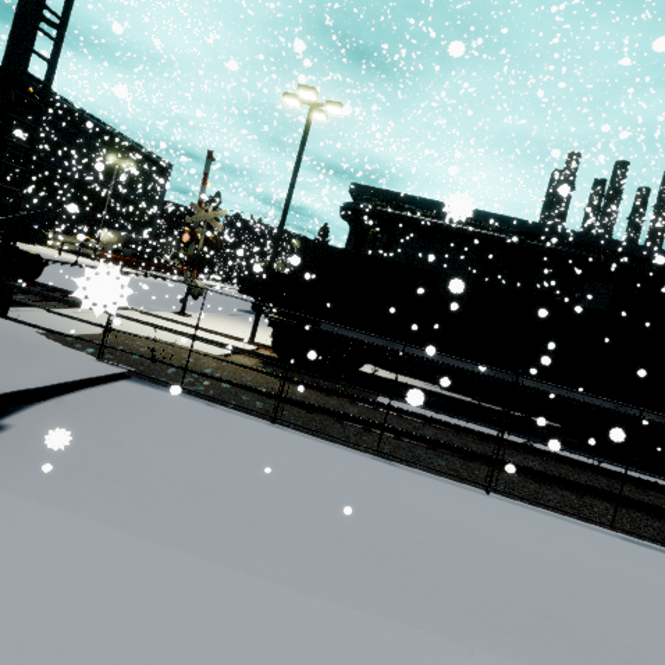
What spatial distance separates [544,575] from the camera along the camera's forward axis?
5806mm

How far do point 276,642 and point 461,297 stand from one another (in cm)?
1120

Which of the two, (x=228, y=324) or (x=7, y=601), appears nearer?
(x=7, y=601)

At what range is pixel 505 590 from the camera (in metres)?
5.50

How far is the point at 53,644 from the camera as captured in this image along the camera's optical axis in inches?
119

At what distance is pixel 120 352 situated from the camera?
34.3ft

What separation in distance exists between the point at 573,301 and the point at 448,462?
19.5 meters

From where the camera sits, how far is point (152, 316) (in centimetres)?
1765

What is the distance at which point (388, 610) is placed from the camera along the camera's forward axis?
487 centimetres

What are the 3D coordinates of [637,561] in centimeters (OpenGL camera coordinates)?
(463, -343, -681)

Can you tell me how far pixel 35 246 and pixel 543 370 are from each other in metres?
47.6

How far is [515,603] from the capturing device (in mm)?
5367

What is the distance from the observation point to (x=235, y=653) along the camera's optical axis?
3.28m

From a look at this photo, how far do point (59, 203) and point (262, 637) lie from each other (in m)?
55.1

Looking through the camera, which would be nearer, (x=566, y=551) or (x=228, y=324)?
(x=566, y=551)

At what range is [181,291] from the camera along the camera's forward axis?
1469 inches

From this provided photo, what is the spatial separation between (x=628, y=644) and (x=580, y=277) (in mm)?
27653

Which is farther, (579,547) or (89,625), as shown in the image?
(579,547)

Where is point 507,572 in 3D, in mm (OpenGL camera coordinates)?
(2203, -2985, -5733)

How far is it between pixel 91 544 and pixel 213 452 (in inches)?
120

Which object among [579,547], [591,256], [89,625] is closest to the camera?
[89,625]

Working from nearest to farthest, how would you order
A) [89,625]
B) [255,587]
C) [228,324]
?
1. [89,625]
2. [255,587]
3. [228,324]

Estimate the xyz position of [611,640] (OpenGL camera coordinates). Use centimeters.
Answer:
(314, -343, -513)
